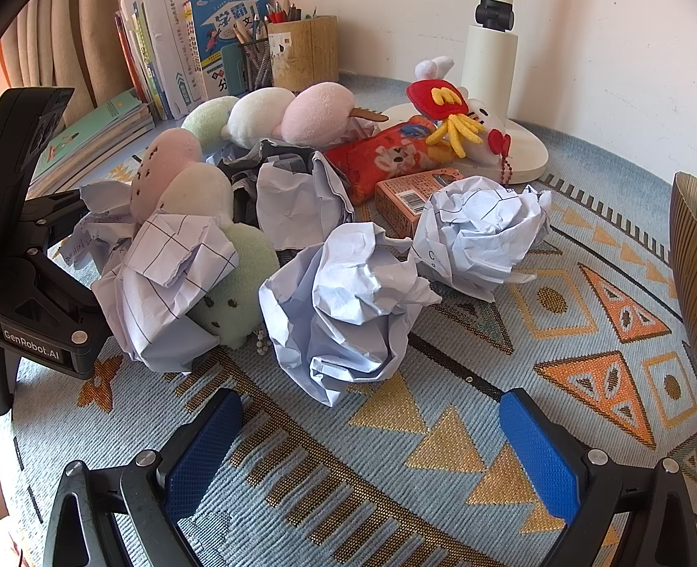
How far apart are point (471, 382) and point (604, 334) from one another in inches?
3.45

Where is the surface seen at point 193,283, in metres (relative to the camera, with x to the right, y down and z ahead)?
(-0.047, 0.000, 0.085)

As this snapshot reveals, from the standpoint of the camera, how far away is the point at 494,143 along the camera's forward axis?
165mm

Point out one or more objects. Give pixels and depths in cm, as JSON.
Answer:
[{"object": "plain crumpled ball", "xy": [351, 310], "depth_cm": 8.3}]

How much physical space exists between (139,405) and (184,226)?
0.301ft

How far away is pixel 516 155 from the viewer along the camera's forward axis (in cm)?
20.4

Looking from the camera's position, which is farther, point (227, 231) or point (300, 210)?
point (300, 210)

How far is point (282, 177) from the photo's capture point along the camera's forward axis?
0.132 metres

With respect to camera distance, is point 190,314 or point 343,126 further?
point 343,126

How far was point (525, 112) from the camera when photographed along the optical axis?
0.261 metres

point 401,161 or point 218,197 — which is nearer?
point 218,197

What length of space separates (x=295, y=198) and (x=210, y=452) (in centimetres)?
10.7

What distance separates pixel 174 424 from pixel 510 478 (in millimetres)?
140

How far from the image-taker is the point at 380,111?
309 mm

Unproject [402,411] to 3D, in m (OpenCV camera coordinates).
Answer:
(0.021, 0.049, 0.109)

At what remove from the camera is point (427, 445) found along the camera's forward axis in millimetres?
100

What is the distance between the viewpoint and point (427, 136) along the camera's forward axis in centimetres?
18.3

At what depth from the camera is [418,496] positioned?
0.088m
